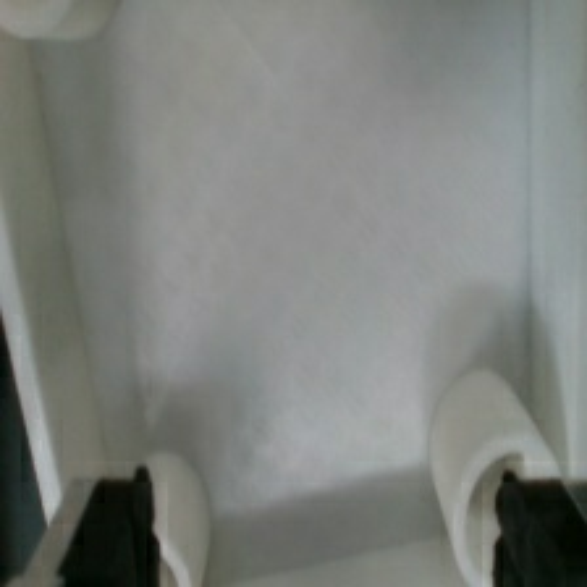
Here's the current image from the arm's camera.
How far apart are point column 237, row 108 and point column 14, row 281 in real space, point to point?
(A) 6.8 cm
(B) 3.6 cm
(A) 6.8 cm
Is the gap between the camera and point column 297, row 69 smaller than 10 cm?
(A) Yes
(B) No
(B) No
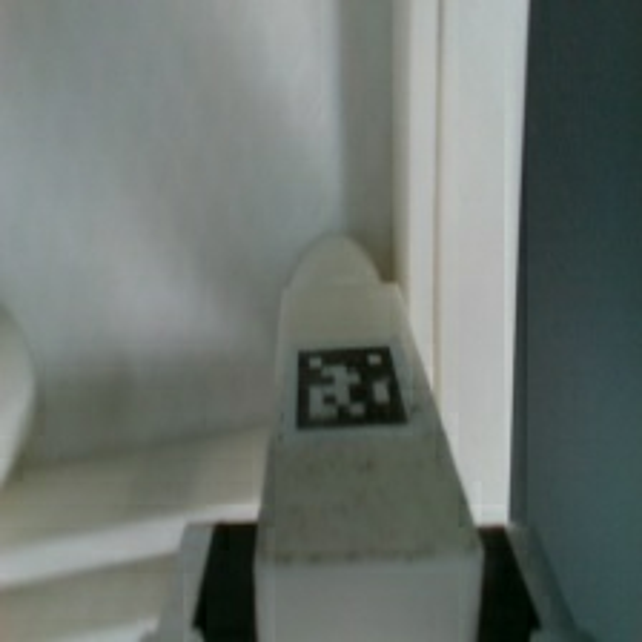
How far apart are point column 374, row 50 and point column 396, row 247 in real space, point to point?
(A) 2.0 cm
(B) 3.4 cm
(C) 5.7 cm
(B) 3.4 cm
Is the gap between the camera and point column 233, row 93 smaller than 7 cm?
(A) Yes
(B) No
(B) No
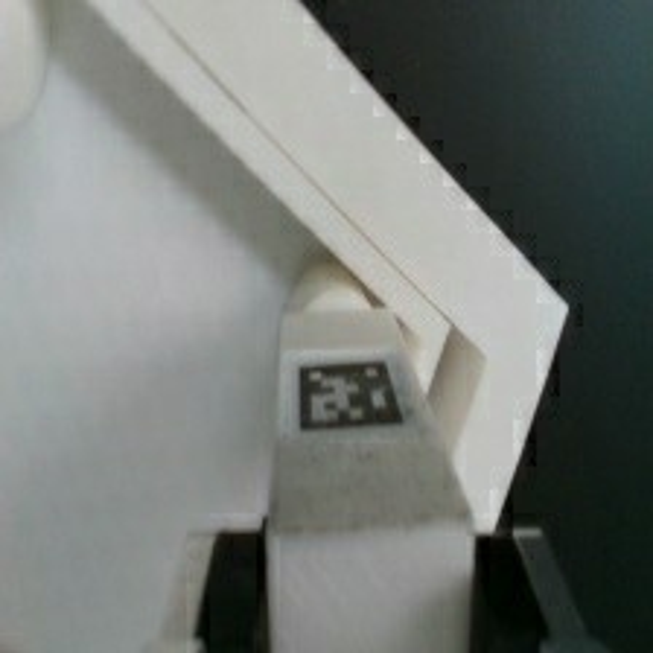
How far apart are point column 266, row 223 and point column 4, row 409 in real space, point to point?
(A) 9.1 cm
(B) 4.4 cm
(A) 9.1 cm
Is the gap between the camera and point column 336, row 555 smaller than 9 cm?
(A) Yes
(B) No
(A) Yes
